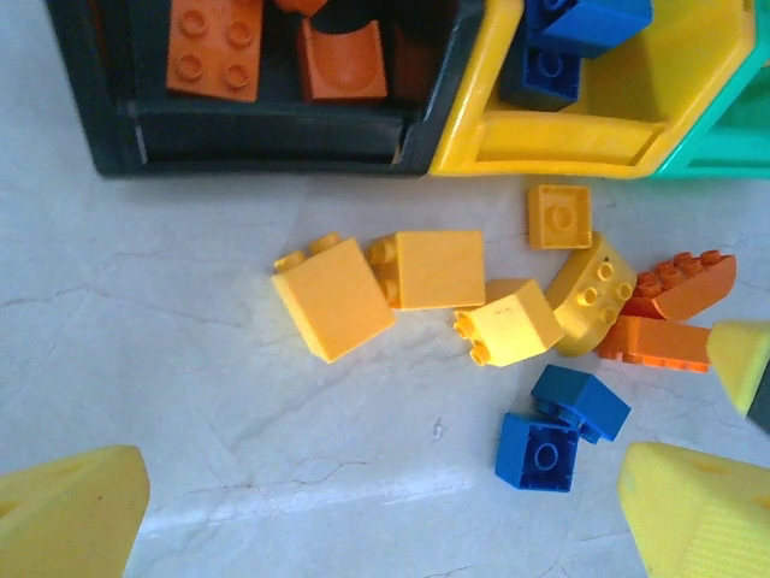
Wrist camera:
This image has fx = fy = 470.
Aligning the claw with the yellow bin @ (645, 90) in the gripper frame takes 124mm right and 60mm up.
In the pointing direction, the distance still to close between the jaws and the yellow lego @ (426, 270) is 107mm.
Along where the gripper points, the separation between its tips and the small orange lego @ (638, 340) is 128mm.
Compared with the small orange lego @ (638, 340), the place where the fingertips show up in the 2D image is lower.
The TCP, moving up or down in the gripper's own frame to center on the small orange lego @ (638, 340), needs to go 50mm down.
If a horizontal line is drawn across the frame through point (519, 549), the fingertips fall above it.
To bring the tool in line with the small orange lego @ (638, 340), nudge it right.
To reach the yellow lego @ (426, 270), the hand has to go right.
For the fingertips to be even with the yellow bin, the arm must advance 169mm.
